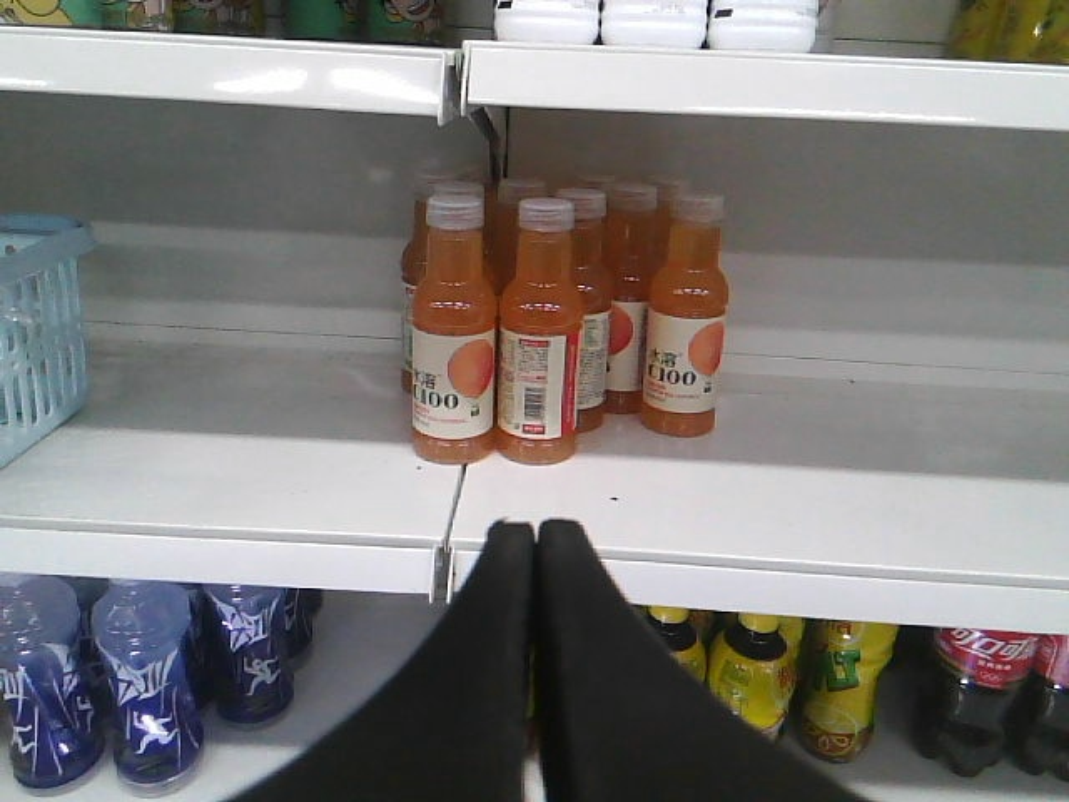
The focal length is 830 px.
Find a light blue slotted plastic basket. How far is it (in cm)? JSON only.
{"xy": [42, 341], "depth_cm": 61.5}
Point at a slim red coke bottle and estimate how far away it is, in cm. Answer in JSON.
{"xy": [977, 669], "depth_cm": 70.5}
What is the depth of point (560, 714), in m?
0.08
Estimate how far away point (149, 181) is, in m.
0.80
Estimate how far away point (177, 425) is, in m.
0.68
